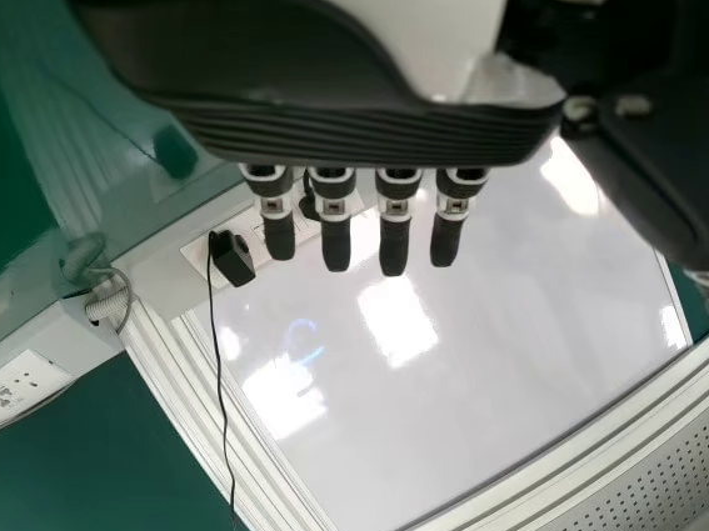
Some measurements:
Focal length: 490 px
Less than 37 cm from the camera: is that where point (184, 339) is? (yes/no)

No.

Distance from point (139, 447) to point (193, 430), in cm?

9.2 cm.

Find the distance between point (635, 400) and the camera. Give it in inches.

27.0 in.

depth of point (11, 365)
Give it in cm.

52.7 cm.

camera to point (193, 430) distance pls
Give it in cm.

62.5 cm.

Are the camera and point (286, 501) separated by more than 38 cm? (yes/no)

Yes.

